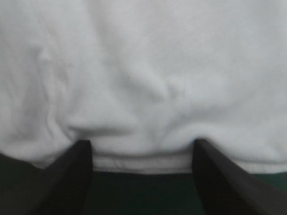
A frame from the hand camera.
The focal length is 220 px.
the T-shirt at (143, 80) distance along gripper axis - 0.6 centimetres
